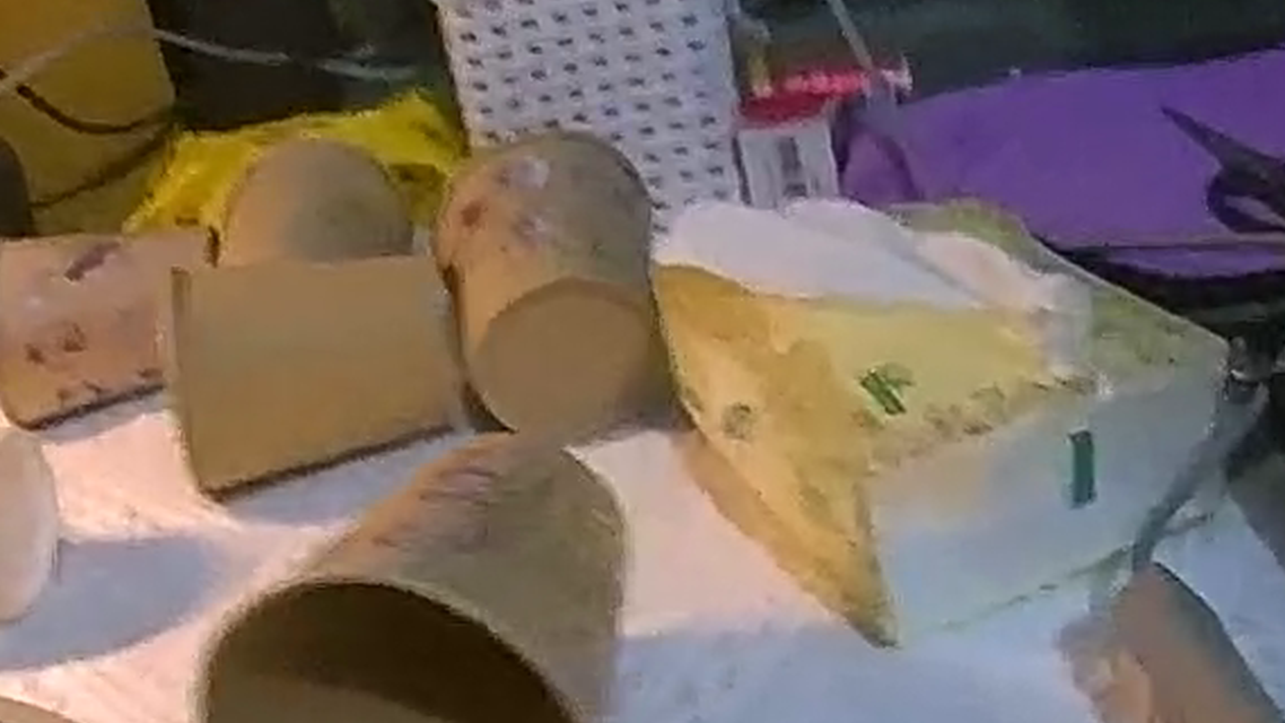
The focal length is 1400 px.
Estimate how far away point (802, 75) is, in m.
0.503
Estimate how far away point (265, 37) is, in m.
0.556
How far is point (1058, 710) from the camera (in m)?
0.275
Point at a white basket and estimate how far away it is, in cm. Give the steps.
Position in the image: (619, 53)
Edge pixels: (464, 114), (735, 63)
Size in pixels = √((735 - 464)² + (114 - 63)²) = 276 px
True size ≈ 9.8 cm
Distance from the camera = focal length · true size / size in pixels = 1400 · 9.8 / 276 = 49.7 cm
